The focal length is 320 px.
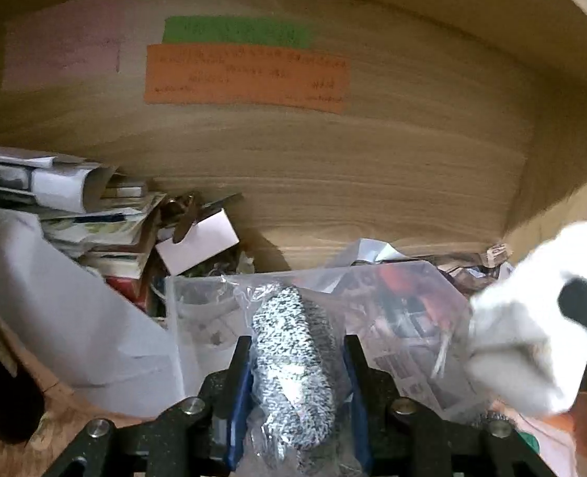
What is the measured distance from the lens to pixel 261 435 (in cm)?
9.6

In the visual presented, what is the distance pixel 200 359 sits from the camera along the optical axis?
0.252m

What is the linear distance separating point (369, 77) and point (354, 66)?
2.1cm

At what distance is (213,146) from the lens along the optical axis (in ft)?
1.021

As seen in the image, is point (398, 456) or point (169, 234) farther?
point (169, 234)

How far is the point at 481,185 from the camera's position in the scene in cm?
40.3

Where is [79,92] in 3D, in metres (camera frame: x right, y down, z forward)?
(-0.213, -0.151, 0.245)

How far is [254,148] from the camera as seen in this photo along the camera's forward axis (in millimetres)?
323

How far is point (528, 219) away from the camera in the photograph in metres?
0.397

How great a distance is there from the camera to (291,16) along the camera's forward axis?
25.9 centimetres

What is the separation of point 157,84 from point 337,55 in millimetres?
179

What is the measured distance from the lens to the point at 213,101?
0.288 meters

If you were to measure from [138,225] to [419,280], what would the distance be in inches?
10.76

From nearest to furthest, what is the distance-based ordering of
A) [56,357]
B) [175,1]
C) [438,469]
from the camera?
[438,469] → [56,357] → [175,1]

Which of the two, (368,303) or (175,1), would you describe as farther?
(368,303)

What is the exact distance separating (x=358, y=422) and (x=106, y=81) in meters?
0.336

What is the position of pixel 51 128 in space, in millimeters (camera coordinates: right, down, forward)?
(-252, -121, 251)

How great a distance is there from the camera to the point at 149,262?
0.895 ft

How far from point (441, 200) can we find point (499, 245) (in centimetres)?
15.6

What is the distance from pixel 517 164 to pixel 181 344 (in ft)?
1.634

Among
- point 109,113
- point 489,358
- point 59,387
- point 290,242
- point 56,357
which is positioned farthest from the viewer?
point 290,242

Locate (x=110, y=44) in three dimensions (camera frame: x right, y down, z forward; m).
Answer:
(-0.176, -0.192, 0.231)

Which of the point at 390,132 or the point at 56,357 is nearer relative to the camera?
the point at 56,357
